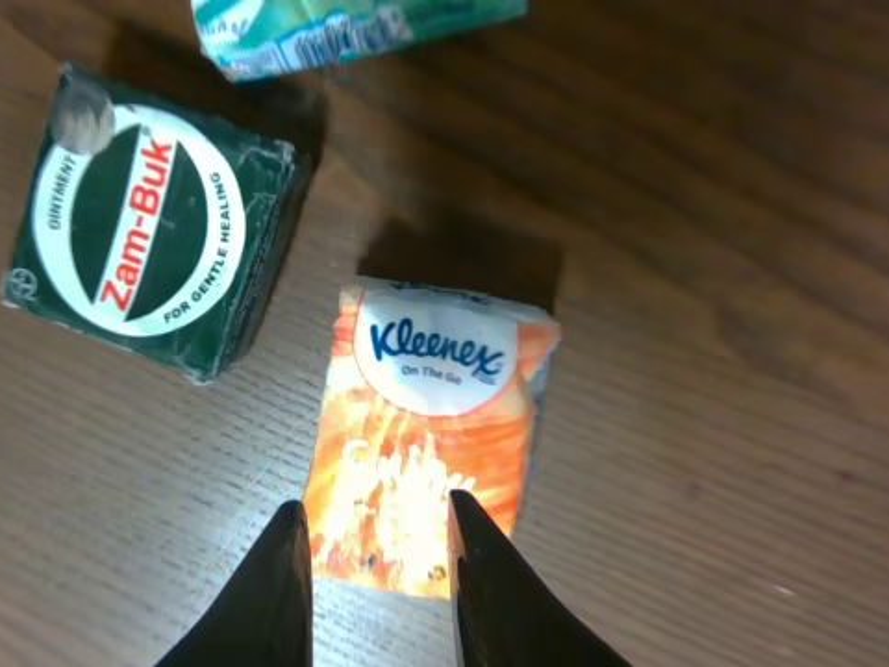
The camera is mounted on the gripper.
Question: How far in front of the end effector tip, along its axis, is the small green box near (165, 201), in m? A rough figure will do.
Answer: 0.07 meters.

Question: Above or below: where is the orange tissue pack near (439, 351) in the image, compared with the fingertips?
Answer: Above.

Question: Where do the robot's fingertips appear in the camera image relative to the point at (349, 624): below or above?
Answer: Above.

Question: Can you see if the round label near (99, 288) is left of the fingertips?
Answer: Yes.

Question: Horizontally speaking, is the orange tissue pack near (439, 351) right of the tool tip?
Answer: Yes.

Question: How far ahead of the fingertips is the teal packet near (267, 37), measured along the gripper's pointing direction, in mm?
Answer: 72 millimeters.

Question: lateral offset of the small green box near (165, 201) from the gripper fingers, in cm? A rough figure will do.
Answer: Left 5 centimeters.

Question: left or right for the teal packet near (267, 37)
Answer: Left.

